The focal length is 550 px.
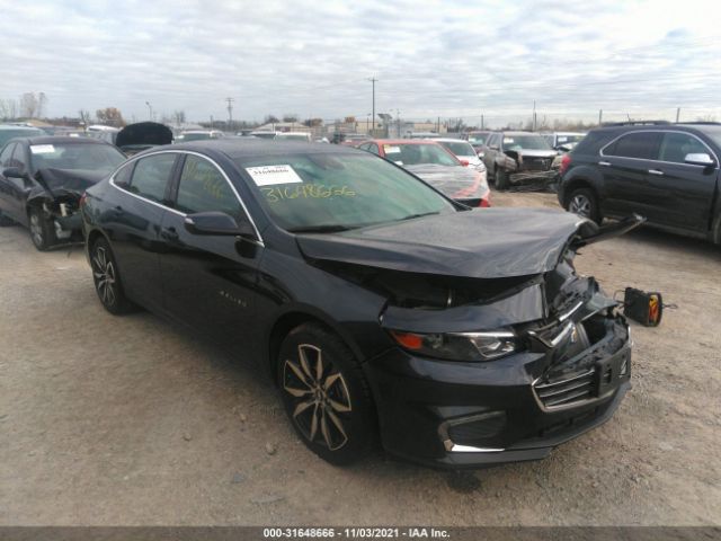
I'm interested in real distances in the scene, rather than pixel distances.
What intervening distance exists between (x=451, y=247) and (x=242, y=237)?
130cm

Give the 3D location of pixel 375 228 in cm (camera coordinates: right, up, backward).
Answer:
(9, 25, -319)

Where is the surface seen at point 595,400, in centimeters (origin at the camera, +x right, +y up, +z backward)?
(113, -63, -264)

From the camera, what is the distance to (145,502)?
265cm

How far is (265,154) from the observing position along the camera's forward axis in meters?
3.73

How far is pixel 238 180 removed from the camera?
3.42 m

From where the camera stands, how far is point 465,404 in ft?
7.72

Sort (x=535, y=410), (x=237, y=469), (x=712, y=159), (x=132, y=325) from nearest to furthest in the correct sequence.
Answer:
(x=535, y=410) → (x=237, y=469) → (x=132, y=325) → (x=712, y=159)

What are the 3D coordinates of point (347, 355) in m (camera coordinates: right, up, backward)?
(-0.06, -0.40, -2.60)

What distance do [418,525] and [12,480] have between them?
2.08m

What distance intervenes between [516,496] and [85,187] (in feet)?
23.3

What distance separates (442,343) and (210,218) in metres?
1.53

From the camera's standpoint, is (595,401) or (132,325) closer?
(595,401)

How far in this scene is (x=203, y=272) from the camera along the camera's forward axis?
355 centimetres

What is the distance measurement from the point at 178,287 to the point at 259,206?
1.07 metres

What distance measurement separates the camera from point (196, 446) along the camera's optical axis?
3096 mm

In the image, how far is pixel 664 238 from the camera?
28.0 ft

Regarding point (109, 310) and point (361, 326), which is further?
point (109, 310)

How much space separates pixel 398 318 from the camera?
7.93 ft

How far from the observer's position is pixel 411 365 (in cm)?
238

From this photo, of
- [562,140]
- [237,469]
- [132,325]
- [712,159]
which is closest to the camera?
[237,469]

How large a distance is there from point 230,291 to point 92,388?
133 centimetres

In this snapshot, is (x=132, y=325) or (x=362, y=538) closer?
(x=362, y=538)
